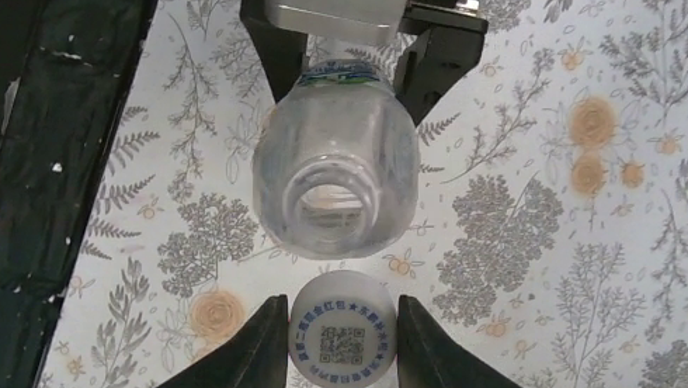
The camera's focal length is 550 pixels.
### When a scanner sweeps this picture from top to bottom, does it reach the white cap at (341, 343) earlier than the bottle at (336, 158)?
no

### In top-left-origin pixel coordinates, would checking whether the y of the white cap at (341, 343) is below the y of the bottle at (336, 158) numerically return true?
no

